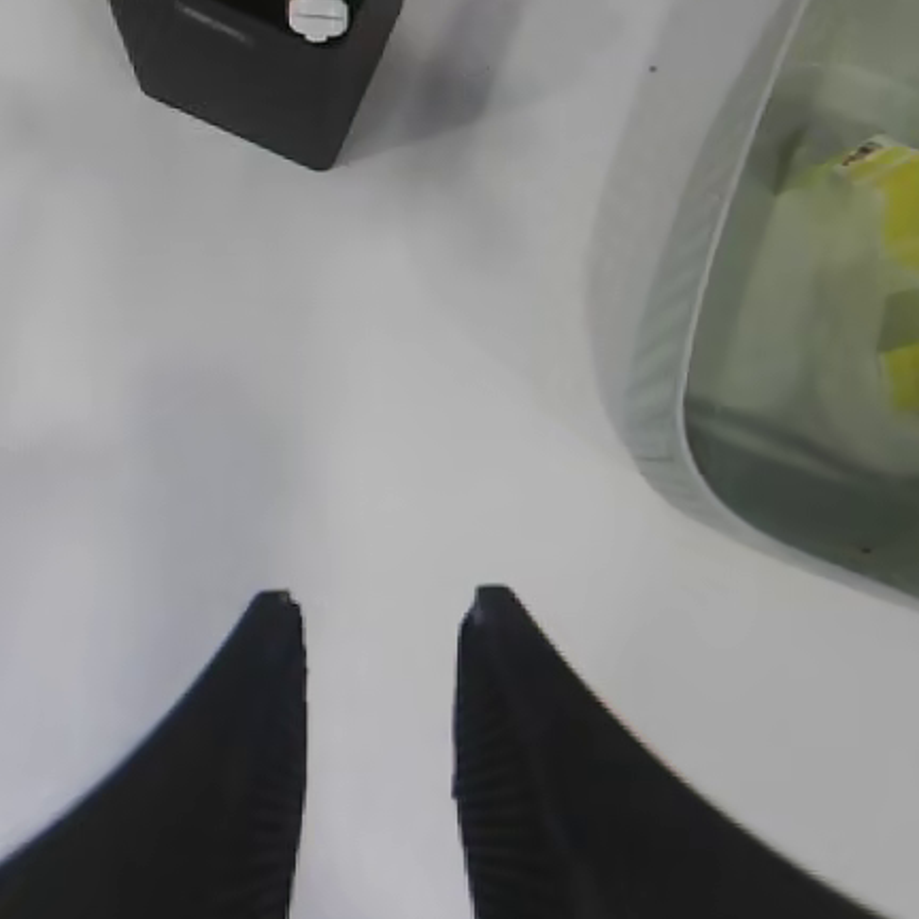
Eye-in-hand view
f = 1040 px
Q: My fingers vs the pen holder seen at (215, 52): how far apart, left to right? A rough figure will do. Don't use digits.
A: Forty-two millimetres left.
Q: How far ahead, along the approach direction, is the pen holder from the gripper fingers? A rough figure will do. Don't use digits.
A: Two hundred twenty millimetres.
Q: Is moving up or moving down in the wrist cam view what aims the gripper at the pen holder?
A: Up.
